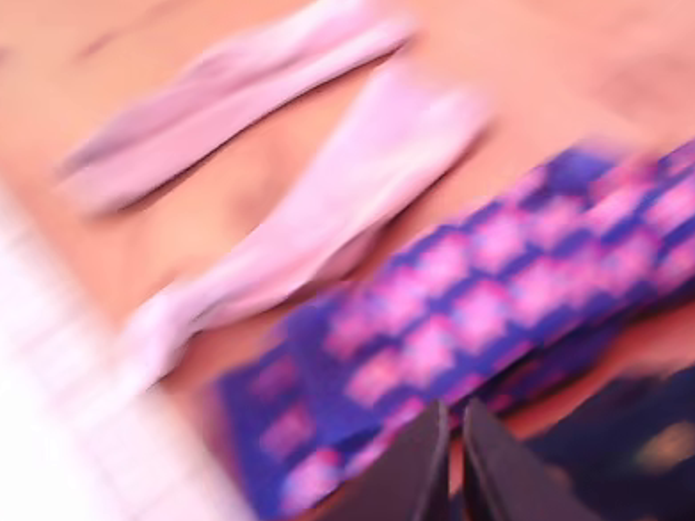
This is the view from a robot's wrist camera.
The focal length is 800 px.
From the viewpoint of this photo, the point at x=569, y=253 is 341 mm away.
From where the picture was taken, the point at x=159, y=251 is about 465 mm away.
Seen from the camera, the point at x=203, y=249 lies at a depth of 459 mm.
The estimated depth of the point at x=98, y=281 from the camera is 458 mm.
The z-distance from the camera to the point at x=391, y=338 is 344 mm.
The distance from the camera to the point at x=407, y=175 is 448 mm.
